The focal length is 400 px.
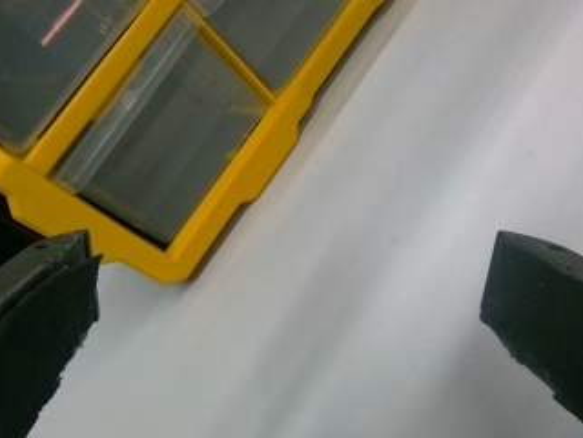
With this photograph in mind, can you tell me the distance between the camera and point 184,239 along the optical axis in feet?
0.786

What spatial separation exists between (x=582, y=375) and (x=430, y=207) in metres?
0.106

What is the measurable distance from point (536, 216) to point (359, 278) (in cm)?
6.9

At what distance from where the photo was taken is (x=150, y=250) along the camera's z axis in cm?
22.5

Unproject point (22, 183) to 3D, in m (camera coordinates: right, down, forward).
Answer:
(-0.129, -0.017, 0.176)

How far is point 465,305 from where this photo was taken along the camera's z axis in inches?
5.64

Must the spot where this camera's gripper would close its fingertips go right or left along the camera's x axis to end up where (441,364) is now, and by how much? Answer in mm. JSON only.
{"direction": "right", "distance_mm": 51}

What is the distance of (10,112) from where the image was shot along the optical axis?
0.579ft

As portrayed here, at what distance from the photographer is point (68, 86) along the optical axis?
0.620 ft

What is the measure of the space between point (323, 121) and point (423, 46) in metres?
0.071

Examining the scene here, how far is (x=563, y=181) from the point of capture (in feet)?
0.481

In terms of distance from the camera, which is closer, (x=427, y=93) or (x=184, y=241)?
(x=427, y=93)

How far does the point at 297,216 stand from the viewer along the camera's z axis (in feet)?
0.741

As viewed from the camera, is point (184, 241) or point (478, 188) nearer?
point (478, 188)

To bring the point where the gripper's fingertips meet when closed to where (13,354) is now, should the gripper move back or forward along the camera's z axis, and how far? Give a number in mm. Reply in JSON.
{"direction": "back", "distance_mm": 56}

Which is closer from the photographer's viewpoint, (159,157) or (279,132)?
(159,157)

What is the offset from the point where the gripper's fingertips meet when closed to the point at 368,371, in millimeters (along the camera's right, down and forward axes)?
(29, 51, 38)

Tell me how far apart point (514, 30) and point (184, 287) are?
0.232 metres

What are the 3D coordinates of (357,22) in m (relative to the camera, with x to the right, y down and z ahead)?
(0.045, -0.134, 0.274)

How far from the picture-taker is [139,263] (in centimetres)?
22.3

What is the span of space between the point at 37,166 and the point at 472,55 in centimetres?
22.6

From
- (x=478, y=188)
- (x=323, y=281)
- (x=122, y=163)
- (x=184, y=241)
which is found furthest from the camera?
(x=184, y=241)

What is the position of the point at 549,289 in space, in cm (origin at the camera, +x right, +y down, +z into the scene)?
(4.8, 1.3, 7.9)

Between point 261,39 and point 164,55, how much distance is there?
0.067 meters

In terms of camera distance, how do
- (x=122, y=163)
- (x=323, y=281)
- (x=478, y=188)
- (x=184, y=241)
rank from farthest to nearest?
1. (x=184, y=241)
2. (x=122, y=163)
3. (x=323, y=281)
4. (x=478, y=188)

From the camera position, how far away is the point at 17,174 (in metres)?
0.174

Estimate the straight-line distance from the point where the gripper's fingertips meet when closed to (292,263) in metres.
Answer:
0.096
